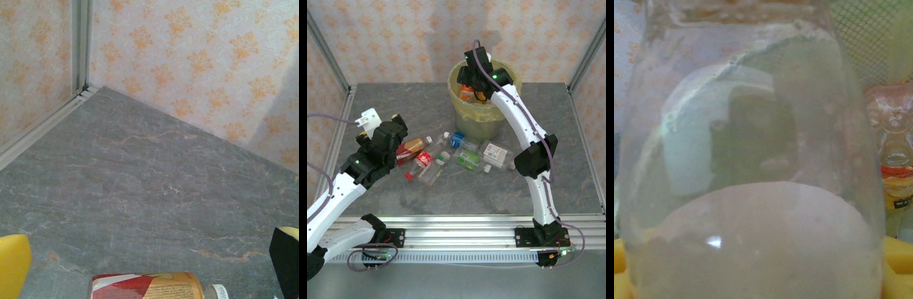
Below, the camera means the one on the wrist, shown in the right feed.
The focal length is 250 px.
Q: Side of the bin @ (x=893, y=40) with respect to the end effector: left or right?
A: right
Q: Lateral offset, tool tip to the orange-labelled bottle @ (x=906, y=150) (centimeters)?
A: 8.5 to the right
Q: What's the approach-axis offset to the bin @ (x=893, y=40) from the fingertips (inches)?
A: 2.8
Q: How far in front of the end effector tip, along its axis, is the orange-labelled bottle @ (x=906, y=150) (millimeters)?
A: 67
